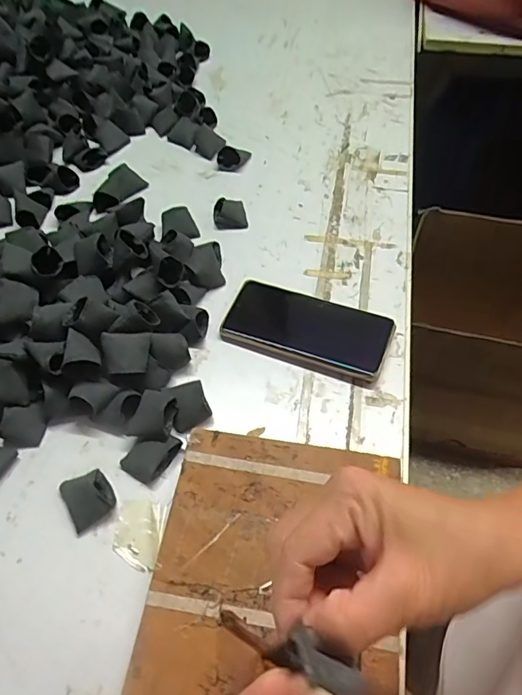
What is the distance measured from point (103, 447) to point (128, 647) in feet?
0.520

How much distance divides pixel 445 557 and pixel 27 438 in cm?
37.2

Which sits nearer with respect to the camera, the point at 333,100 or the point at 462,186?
the point at 333,100

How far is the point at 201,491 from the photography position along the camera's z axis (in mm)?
403

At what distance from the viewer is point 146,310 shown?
1.598ft

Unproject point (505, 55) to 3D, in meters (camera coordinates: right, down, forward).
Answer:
(0.404, -0.482, 0.824)

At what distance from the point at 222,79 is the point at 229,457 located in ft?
2.094

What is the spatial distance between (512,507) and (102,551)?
30.2 centimetres

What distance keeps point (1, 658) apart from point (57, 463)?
0.472 feet

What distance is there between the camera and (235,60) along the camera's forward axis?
0.820 m

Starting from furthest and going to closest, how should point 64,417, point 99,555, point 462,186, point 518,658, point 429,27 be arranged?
1. point 462,186
2. point 429,27
3. point 64,417
4. point 99,555
5. point 518,658

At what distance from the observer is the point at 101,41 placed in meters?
0.799

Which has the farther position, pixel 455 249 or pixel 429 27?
pixel 455 249

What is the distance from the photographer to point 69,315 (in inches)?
17.81

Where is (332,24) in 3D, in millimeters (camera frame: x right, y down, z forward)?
(121, -545, 841)

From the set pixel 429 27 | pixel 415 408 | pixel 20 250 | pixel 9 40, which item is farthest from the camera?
pixel 415 408

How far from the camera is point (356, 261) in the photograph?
0.565m

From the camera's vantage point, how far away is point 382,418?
45.2cm

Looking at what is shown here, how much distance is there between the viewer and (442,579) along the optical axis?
19.3 centimetres

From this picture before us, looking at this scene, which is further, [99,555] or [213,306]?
[213,306]

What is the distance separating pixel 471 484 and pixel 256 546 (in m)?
0.972

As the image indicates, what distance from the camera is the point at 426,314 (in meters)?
1.256

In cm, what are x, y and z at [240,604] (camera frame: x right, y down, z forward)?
(-1.5, 18.3, 35.6)
